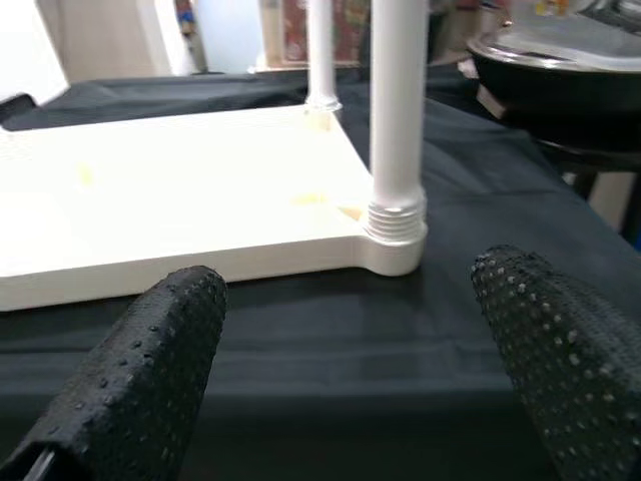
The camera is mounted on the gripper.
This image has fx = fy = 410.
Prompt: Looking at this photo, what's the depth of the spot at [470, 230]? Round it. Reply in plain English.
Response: Close to 36 centimetres.

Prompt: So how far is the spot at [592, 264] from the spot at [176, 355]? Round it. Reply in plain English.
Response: ~34 centimetres

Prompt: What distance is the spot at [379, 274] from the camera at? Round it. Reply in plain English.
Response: 32 centimetres, roughly.

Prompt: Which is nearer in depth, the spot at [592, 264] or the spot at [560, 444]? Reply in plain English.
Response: Pretty sure it's the spot at [560, 444].

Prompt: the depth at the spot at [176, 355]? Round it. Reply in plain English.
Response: The spot at [176, 355] sits about 7 centimetres away.

